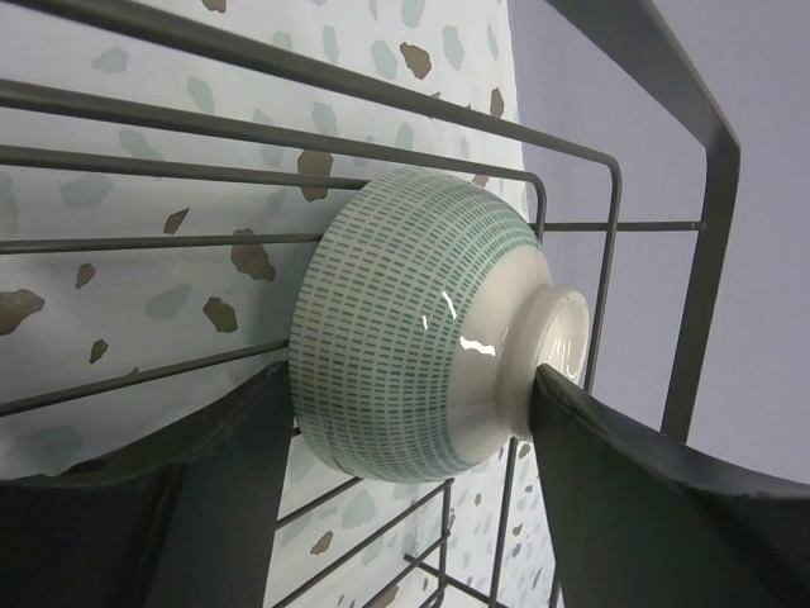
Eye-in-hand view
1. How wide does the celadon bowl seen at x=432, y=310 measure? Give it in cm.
Maybe 7.3cm.
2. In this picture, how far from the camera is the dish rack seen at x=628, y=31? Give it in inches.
Approximately 2.5in.
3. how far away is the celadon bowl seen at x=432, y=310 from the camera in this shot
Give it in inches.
4.9in from the camera.
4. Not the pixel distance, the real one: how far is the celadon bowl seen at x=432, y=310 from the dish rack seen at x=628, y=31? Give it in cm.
Roughly 7.6cm in a straight line.
